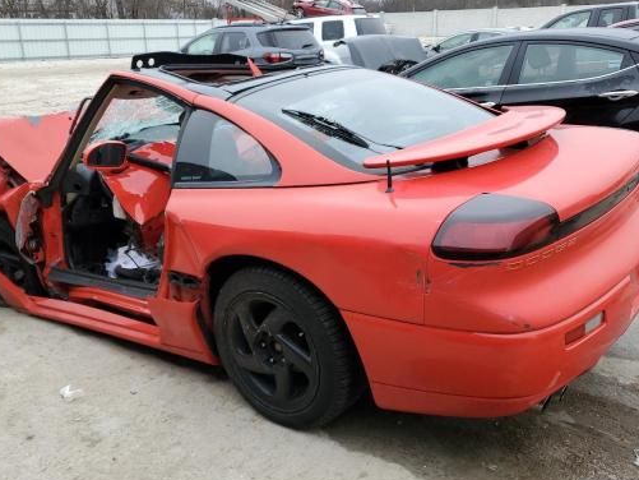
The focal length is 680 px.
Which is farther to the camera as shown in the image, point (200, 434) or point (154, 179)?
point (154, 179)

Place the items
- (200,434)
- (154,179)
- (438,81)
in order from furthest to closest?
1. (438,81)
2. (154,179)
3. (200,434)

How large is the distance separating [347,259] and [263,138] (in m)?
0.69

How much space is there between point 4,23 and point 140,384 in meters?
26.5

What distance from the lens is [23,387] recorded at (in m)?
3.30

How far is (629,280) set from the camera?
2.49 meters

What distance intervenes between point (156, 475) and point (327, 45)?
13.1 metres

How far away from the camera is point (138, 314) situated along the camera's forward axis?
11.7 feet

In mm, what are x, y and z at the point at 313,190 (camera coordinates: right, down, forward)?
(-24, -184, 2542)

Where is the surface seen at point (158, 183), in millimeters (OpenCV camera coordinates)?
(-829, -293, 3467)

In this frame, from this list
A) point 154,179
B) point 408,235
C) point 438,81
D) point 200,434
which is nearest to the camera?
point 408,235

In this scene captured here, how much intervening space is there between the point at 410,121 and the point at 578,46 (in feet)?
10.6

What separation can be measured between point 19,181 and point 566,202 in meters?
3.14

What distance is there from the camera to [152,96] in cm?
351

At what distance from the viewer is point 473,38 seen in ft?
48.5

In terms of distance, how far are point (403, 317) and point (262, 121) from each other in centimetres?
103

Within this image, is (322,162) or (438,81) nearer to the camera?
(322,162)

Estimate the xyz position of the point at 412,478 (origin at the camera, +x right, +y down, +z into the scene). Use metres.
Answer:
(0.34, 0.88, 2.51)

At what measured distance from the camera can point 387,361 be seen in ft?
7.78

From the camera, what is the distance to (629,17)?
11.4 m

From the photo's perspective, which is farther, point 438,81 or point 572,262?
point 438,81

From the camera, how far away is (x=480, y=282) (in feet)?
7.00

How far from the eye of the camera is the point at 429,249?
2169mm
